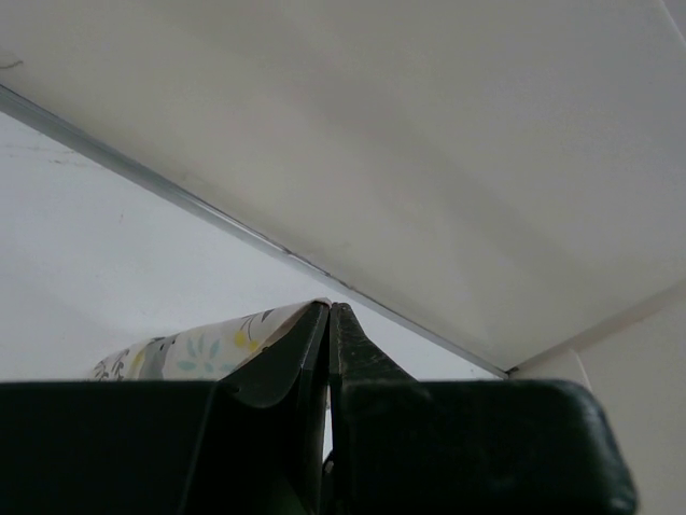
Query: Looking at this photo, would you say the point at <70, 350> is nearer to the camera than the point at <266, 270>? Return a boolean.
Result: true
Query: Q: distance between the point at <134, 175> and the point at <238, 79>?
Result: about 20.4 centimeters
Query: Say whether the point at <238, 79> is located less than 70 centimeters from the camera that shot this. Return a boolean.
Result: true
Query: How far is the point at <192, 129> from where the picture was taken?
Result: about 55.5 centimeters
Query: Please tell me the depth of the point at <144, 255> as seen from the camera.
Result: about 52.1 centimeters
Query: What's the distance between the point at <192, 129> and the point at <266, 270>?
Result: about 22.4 centimeters
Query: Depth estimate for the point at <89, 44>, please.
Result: about 48.1 centimeters
